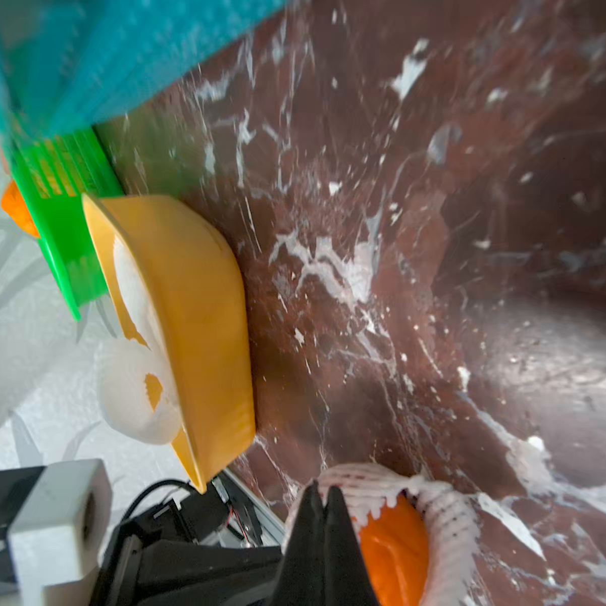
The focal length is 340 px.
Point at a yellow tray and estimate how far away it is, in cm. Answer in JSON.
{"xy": [181, 251], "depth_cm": 21.2}
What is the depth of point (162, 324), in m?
0.198
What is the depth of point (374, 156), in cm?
12.7
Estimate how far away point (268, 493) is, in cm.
38.3
